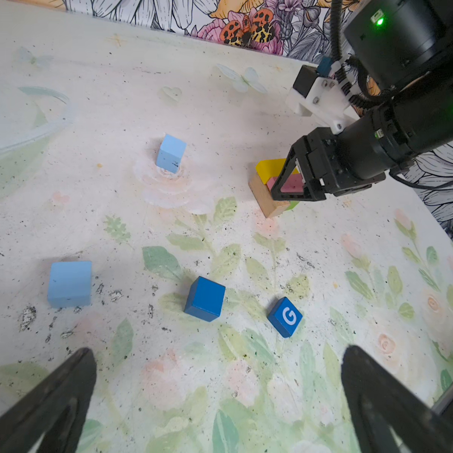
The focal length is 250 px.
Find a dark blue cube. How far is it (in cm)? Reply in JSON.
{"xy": [205, 298], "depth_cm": 25.0}
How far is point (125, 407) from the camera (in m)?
0.211
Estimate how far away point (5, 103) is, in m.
0.304
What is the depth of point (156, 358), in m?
0.237
